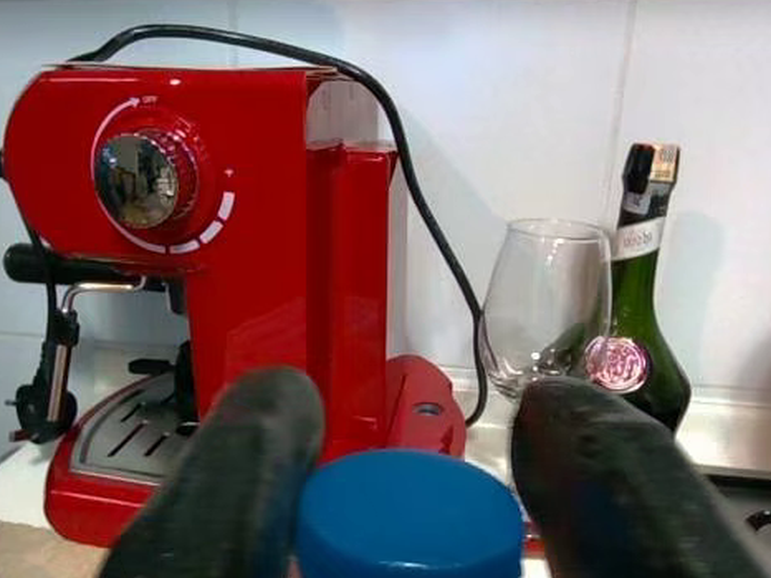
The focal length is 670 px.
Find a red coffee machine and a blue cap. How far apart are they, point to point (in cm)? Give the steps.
Red coffee machine: pixel (244, 192), depth: about 32.3 cm
Blue cap: pixel (409, 535), depth: about 7.9 cm
Difference in the image plane: about 11.2 cm
Depth difference = 32.3 - 7.9 = 24.4 cm
Straight-line distance = sqrt(difference in the image plane^2 + depth difference^2) = sqrt(11.2^2 + 24.4^2) = 26.8 cm
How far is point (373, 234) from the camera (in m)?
0.37
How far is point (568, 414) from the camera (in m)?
0.09
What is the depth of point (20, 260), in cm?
46.9
